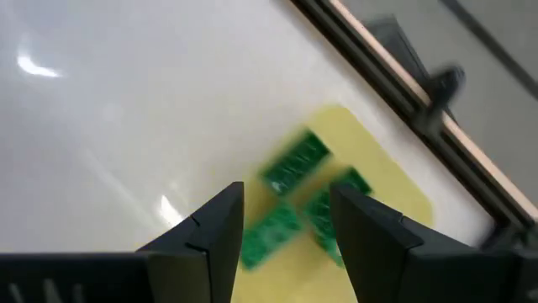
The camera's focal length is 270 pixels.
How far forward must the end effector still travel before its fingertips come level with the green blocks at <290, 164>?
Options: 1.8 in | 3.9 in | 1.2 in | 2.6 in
3.9 in

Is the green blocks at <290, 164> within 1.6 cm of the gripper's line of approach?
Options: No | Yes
No

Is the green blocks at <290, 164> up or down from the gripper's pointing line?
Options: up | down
down

